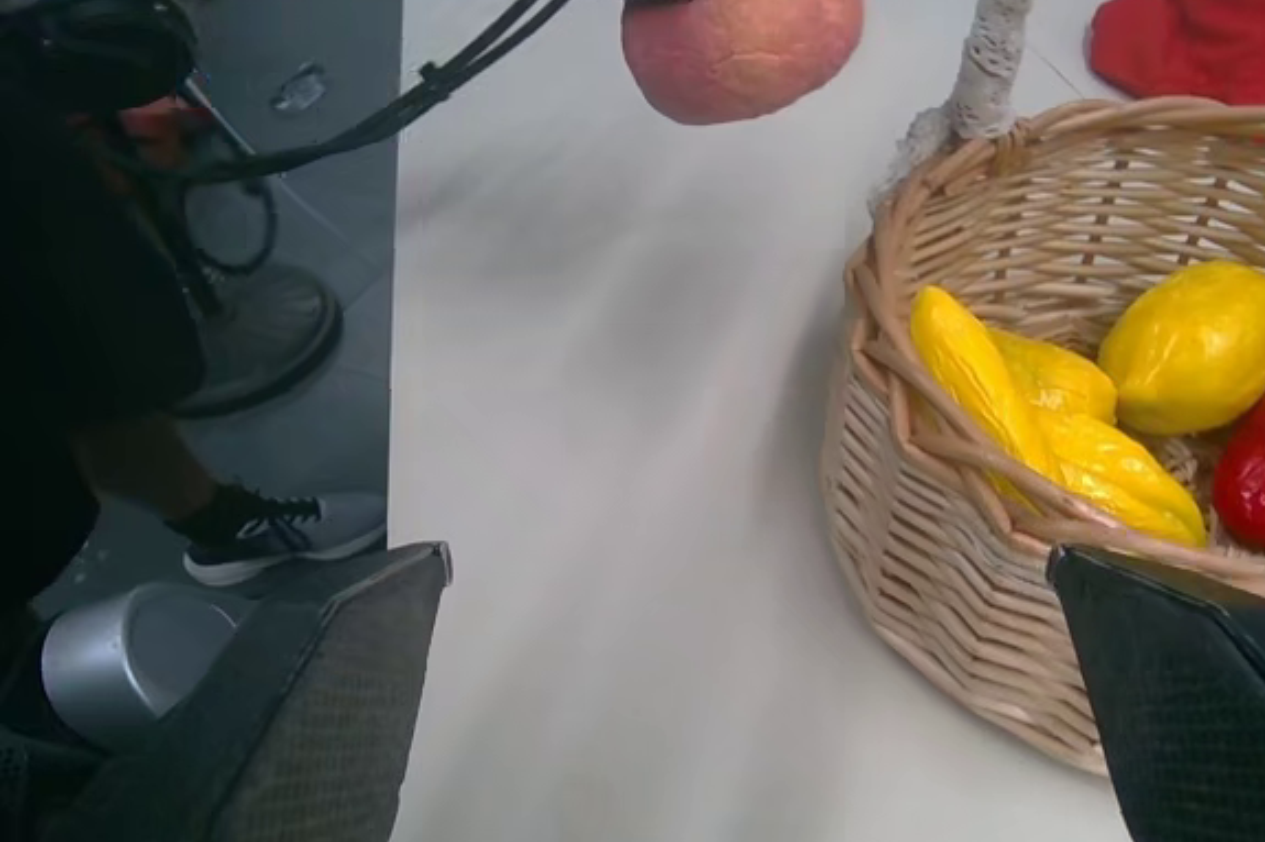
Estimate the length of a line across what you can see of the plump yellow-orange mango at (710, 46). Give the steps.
Physical size ≈ 7.2 cm
Edges: (623, 46), (854, 46)
Size in pixels = 854 - 623 = 231 px
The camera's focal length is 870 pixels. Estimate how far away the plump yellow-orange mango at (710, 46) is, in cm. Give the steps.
Distance from the camera = focal length × physical size / size in pixels = 870 × 7.2 / 231 = 27.1 cm
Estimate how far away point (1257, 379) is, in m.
0.285
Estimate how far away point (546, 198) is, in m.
0.450
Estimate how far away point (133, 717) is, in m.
0.367
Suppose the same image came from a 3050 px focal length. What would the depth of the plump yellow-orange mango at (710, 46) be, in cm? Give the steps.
Distance from the camera = focal length × physical size / size in pixels = 3050 × 7.2 / 231 = 95.1 cm
